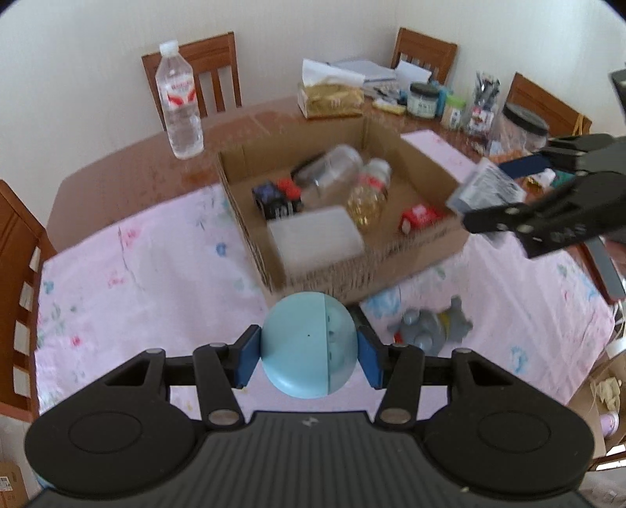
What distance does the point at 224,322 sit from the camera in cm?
28.0

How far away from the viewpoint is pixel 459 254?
0.336 metres

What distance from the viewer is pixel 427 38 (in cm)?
103.9

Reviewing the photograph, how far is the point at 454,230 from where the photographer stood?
0.281 meters

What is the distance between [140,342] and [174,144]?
0.365 metres

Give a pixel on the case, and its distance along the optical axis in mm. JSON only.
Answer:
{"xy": [485, 188], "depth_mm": 199}

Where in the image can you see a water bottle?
(179,106)

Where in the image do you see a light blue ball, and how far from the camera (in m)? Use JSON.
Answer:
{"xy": [308, 344], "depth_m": 0.133}

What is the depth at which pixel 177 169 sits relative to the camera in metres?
0.460

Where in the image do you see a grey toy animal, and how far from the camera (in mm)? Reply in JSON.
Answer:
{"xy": [429, 326], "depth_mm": 237}

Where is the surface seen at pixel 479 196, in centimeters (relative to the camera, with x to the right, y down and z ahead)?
(13.1, -5.1, 19.4)

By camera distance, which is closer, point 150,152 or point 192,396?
point 192,396

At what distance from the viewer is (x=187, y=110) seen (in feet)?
1.360

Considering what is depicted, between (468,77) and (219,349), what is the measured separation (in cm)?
148.3

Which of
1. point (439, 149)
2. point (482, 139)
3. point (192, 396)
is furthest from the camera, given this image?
point (482, 139)

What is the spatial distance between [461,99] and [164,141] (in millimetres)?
664

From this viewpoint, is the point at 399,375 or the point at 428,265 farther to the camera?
the point at 428,265

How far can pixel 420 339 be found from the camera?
233mm

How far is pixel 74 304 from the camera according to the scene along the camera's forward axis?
11.14 inches

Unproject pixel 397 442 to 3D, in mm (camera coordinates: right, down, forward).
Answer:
(18, 37, 50)

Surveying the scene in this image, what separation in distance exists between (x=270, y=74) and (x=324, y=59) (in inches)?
11.95

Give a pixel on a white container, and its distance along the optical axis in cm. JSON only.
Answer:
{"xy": [317, 238], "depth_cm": 27.7}

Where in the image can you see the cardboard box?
[250,227]
